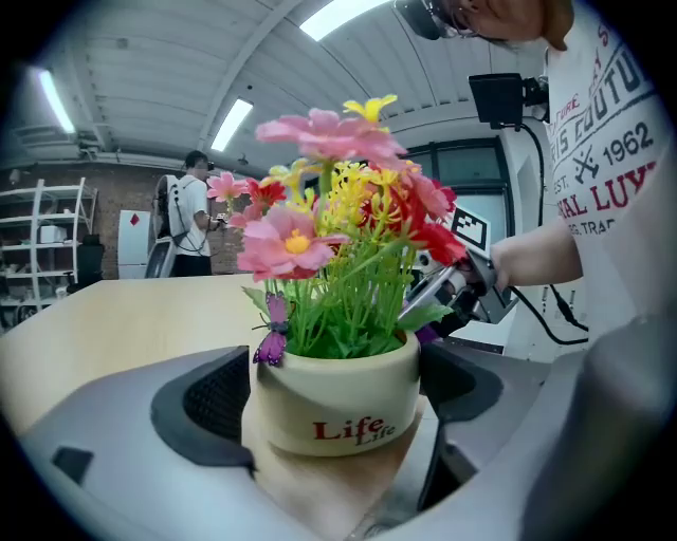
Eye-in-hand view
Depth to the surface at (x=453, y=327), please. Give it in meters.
0.194 metres.
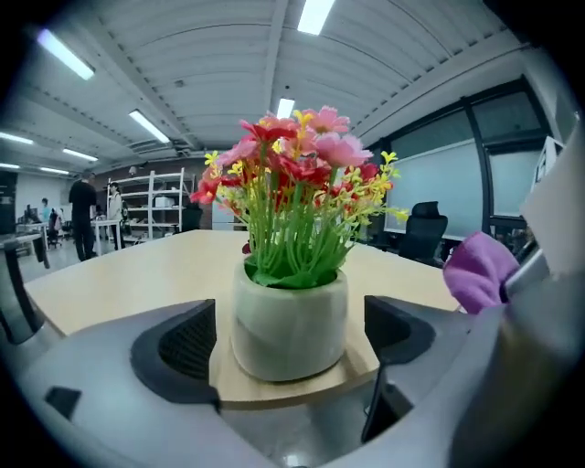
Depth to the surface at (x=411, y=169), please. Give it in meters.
1.794 metres.
